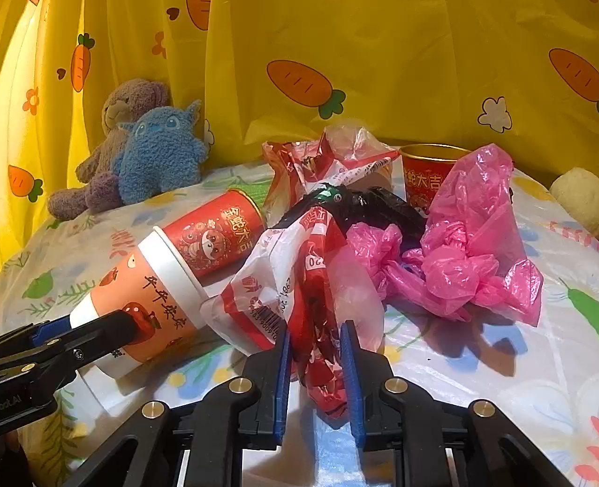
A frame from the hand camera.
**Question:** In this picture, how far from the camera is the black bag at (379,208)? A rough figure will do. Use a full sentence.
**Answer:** The black bag at (379,208) has a depth from the camera of 198 millimeters.

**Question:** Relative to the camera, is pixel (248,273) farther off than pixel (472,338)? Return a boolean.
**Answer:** False

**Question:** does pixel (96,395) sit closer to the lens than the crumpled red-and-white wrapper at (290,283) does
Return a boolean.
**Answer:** False

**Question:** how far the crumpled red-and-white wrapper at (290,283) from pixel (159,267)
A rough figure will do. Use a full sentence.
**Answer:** Between the crumpled red-and-white wrapper at (290,283) and pixel (159,267), the distance is 81 millimeters.

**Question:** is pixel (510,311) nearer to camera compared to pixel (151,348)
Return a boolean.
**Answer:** True

